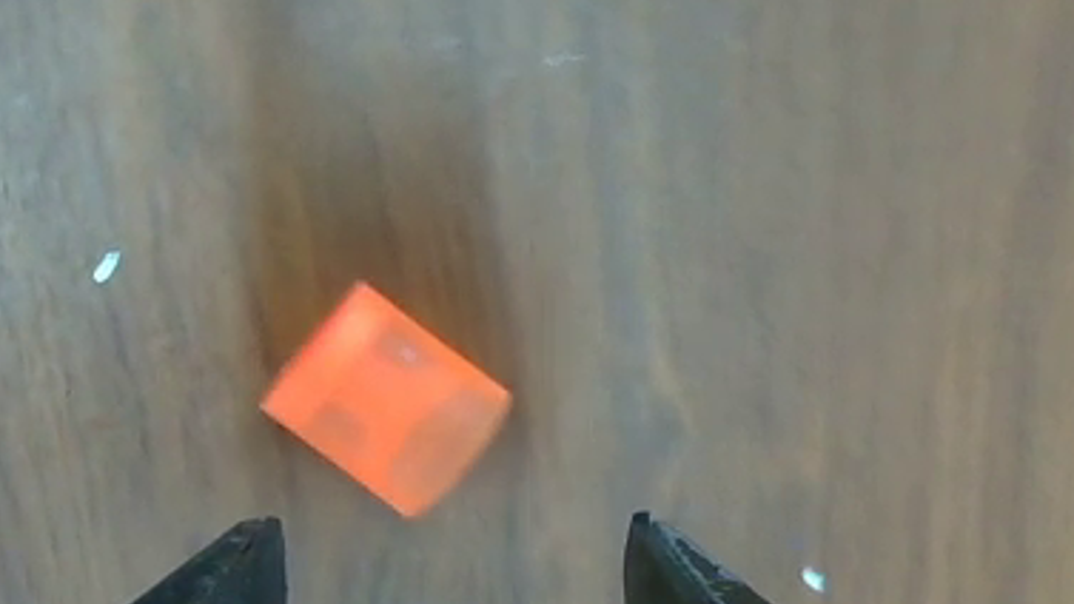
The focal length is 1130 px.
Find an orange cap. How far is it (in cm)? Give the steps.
Pixel: (377, 397)
Edges: (308, 342), (469, 464)
Apparent size = √((469 − 308)² + (464 − 342)²) = 202 px
Real size ≈ 3.2 cm
Distance = focal length × real size ÷ apparent size = 1130 × 3.2 ÷ 202 = 17.9 cm
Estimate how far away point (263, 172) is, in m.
0.17
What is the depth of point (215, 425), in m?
0.19
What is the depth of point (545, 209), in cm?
18.3
